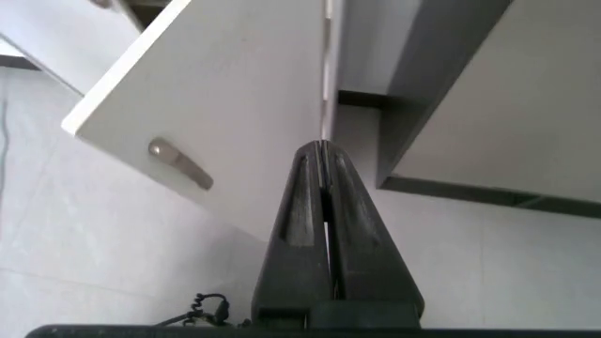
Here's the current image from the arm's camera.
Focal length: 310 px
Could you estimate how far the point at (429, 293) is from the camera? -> 968 millimetres.
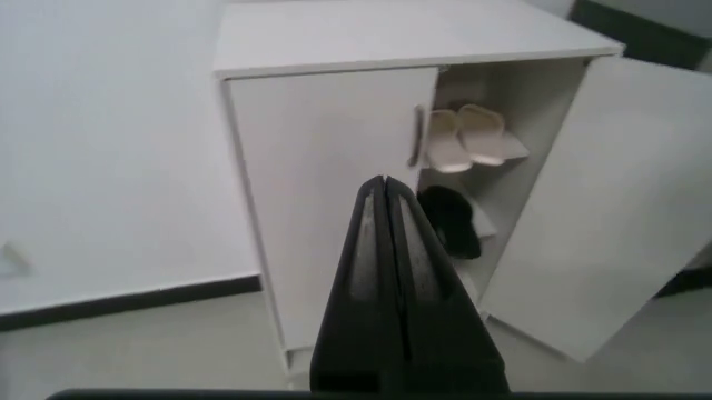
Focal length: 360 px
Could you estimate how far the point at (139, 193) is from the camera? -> 712 millimetres.
